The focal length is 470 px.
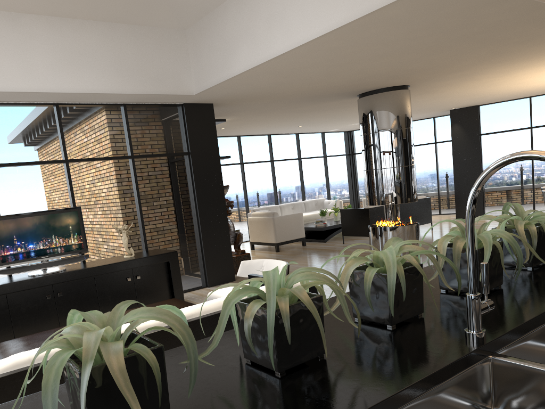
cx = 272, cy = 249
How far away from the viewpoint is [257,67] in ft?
17.0

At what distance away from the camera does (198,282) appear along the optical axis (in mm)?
7167

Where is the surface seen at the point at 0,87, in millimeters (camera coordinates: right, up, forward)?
(-2858, 1702, 4942)

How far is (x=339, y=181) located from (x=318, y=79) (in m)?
8.26

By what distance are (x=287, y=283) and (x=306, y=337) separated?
0.13 metres

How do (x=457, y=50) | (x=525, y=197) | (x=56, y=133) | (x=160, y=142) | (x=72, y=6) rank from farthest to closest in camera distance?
(x=525, y=197)
(x=160, y=142)
(x=56, y=133)
(x=457, y=50)
(x=72, y=6)

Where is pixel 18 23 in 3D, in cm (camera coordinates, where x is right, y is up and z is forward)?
(-271, 241, 501)

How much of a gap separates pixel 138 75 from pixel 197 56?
80cm

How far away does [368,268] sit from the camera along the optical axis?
125cm

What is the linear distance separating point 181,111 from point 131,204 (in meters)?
1.56

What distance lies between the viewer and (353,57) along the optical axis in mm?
5226

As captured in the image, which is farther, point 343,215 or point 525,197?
point 525,197

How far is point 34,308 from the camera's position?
204 inches

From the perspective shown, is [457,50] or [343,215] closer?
[457,50]

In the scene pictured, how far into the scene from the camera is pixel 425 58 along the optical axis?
18.7ft

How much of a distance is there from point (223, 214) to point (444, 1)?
4.35 meters

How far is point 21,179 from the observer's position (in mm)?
5675

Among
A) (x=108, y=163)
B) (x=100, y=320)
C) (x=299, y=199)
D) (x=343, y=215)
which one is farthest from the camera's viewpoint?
(x=299, y=199)

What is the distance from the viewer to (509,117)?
36.5 ft

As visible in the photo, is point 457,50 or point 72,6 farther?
point 457,50

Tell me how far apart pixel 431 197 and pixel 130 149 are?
9.65m

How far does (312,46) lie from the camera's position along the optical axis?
4.59 meters

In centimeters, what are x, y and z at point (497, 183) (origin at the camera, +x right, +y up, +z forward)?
(550, 160, 1150)
